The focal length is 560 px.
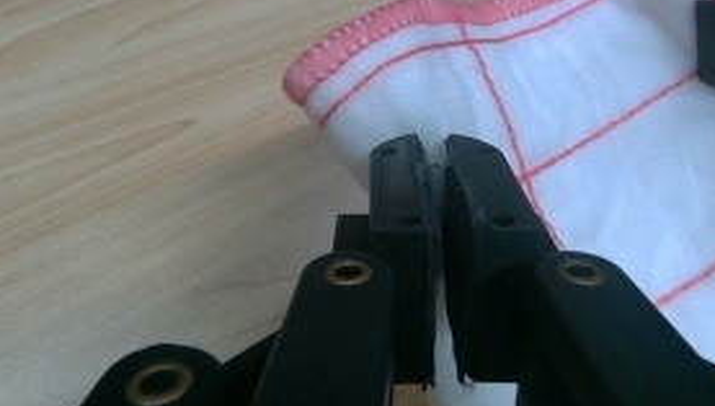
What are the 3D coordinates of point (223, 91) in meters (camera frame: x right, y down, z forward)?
(-0.048, -0.040, 0.201)

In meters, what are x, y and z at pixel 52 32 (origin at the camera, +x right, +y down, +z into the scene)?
(-0.113, -0.063, 0.207)

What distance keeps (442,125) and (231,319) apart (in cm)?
9.0

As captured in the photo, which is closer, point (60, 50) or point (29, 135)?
point (29, 135)

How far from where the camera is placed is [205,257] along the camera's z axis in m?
0.168

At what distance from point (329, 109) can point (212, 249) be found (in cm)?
8.7

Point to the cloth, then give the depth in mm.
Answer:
(610, 128), 135 mm

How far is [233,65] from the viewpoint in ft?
0.682

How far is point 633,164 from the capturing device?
138 mm

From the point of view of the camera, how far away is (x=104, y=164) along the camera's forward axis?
18.1cm

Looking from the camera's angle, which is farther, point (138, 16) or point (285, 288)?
point (138, 16)

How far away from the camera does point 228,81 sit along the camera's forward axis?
0.204 meters

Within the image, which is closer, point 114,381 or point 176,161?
point 114,381

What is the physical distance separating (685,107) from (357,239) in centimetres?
10.8

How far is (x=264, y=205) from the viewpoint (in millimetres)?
179

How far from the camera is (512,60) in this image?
0.407 feet

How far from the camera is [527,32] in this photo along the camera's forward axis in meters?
0.131

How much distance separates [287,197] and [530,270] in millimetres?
118
